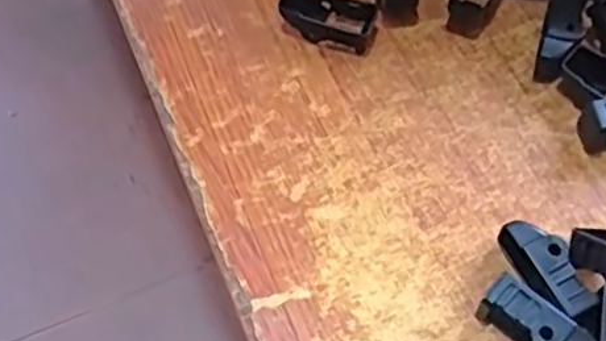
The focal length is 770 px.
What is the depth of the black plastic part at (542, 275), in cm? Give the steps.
Edges: (512, 220), (581, 315)
True size ≈ 5.1 cm
Size in the image = sqrt((581 - 512)^2 + (315 - 220)^2) = 117 px
Distance from the camera = focal length * true size / size in the image = 770 * 5.1 / 117 = 33.6 cm
